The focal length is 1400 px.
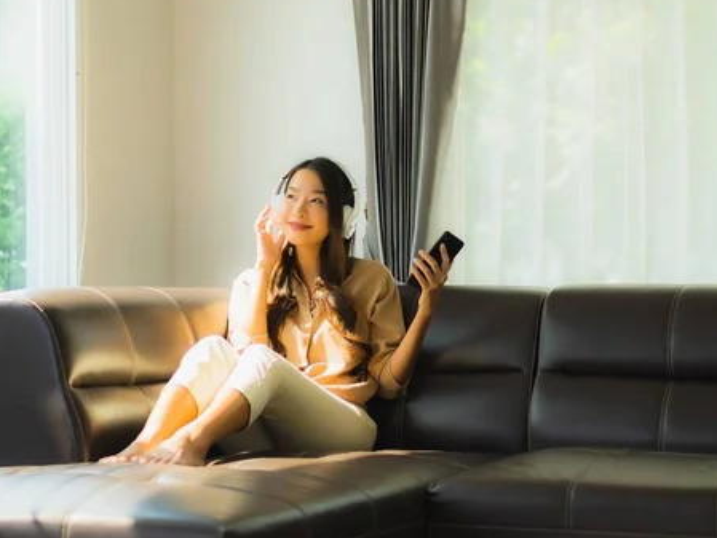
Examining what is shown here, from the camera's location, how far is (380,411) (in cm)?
381

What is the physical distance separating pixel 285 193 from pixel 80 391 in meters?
0.92

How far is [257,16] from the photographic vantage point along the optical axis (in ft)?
16.1

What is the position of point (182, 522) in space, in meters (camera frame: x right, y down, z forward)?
(-0.30, 0.43, 2.41)

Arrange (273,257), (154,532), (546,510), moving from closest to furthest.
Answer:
(154,532) → (546,510) → (273,257)

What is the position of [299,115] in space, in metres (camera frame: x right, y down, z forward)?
(-0.20, -0.53, 4.85)

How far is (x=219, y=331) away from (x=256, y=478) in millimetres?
1065

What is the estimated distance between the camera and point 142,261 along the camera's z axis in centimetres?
485

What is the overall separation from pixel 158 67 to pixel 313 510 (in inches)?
104

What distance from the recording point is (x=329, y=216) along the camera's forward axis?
3834mm

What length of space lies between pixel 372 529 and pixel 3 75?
87.3 inches

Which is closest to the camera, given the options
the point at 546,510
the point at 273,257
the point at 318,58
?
the point at 546,510

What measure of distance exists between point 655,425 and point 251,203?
1920 millimetres

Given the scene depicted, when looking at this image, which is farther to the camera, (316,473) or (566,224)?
(566,224)

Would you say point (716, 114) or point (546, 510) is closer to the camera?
point (546, 510)

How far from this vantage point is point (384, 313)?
3.79 metres

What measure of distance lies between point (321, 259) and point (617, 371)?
2.80ft

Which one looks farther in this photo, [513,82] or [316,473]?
[513,82]

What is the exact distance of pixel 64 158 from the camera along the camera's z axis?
14.6ft

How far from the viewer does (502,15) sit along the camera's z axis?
444 cm

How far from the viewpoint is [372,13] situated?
4565 mm

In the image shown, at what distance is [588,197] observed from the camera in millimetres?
4292

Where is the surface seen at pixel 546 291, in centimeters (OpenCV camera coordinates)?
(52, 6, 386)
